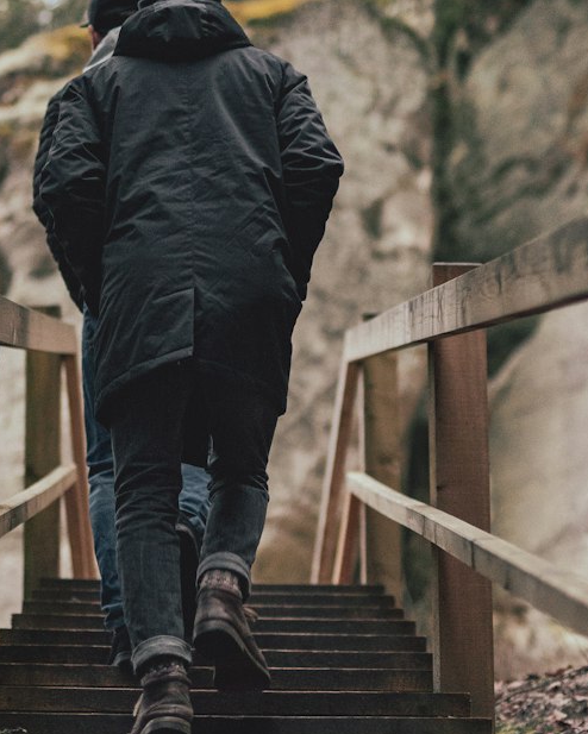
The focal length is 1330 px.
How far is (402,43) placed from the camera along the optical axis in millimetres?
12105

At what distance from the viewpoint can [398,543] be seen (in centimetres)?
563

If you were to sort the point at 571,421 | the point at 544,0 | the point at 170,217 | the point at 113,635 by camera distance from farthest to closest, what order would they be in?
the point at 544,0 → the point at 571,421 → the point at 113,635 → the point at 170,217

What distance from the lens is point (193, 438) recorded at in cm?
375

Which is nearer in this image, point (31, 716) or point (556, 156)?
point (31, 716)

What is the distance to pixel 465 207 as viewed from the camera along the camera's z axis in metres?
12.2

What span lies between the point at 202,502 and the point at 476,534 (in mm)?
1122

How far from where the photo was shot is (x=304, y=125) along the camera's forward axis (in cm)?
357

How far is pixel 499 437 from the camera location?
11.1 m

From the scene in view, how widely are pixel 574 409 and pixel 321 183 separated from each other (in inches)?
284

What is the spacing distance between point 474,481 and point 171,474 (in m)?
0.91

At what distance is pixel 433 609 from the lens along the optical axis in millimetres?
3913

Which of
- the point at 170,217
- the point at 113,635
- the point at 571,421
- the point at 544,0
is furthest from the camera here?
the point at 544,0

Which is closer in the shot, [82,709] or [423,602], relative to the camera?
[82,709]

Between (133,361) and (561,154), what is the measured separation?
9134 mm

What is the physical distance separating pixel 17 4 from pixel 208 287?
14778 mm

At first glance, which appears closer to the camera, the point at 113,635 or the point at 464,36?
the point at 113,635

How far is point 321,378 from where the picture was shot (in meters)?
10.4

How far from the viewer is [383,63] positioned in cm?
1193

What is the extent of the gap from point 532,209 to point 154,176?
884 cm

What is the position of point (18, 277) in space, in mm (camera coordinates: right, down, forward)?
(-2172, -704, 10382)

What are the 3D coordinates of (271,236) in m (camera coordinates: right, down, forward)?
(-0.06, -0.33, 3.36)

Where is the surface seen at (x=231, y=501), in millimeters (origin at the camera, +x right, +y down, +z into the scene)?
(-168, 360, 3576)
